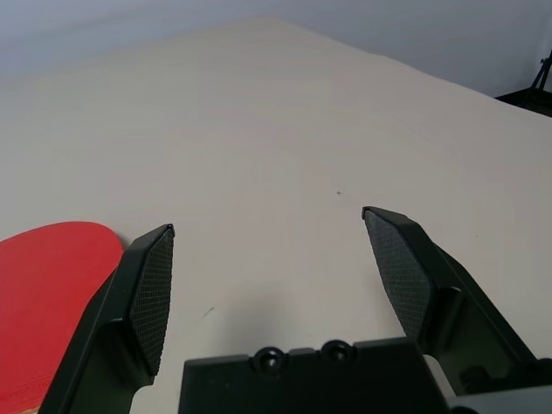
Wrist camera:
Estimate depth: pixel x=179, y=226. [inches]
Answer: 9.6 in
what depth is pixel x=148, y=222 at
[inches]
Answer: 9.8 in
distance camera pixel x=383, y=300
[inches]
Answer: 7.2 in
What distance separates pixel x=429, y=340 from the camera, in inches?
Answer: 3.6 in
